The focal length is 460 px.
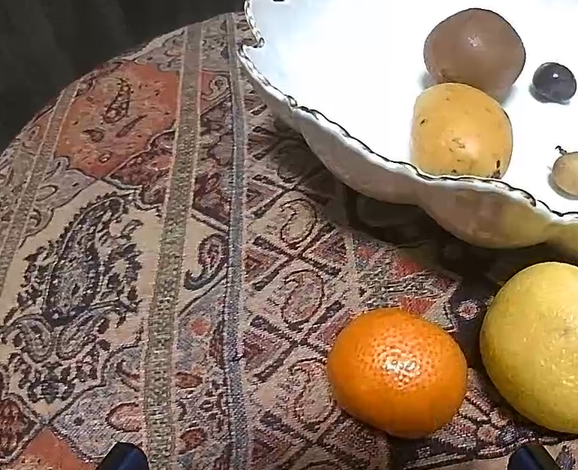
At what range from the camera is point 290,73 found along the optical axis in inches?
8.93

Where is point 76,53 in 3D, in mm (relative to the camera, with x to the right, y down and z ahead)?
(-215, -192, 411)

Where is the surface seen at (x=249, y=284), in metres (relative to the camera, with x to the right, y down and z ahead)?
(-0.017, 0.021, 0.197)

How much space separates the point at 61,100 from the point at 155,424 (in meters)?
0.286

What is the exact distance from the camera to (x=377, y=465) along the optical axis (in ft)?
0.471

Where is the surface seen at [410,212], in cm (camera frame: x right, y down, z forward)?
(5.8, -1.1, 21.6)

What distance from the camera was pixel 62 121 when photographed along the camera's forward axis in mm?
311

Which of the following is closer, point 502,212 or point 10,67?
point 502,212

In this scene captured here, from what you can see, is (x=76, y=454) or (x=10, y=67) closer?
(x=76, y=454)

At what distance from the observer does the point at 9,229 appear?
0.804 ft

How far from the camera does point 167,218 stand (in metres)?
0.230

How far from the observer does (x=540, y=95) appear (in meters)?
0.258

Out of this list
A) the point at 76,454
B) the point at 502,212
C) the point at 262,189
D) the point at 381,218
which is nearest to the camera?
the point at 502,212

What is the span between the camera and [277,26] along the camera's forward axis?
24.1cm

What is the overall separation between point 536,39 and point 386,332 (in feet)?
0.903

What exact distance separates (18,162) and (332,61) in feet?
0.732

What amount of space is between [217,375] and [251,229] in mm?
74

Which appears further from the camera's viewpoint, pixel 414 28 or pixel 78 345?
pixel 414 28

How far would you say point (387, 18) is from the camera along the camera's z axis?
0.291 metres

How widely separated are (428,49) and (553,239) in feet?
0.468

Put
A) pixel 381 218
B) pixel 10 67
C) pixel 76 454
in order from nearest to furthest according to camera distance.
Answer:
1. pixel 76 454
2. pixel 381 218
3. pixel 10 67

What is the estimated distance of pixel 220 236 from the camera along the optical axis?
21.8 centimetres

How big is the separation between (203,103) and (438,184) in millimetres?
199
